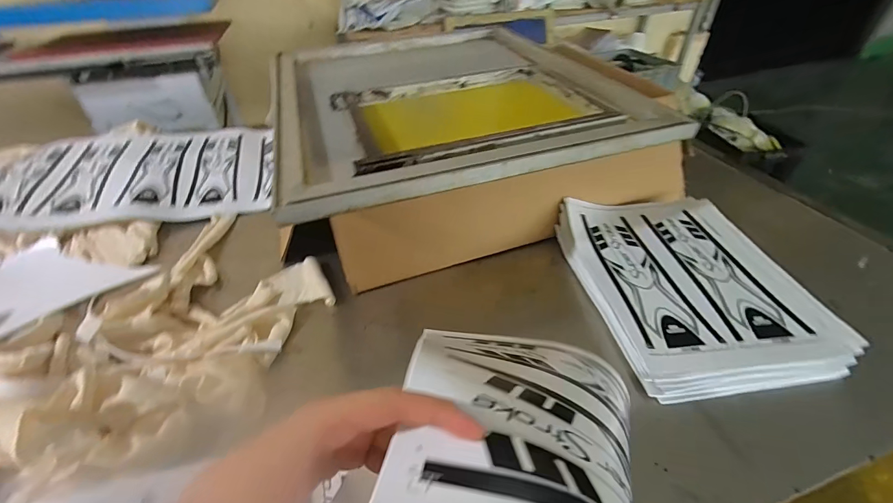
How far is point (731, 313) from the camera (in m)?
0.531
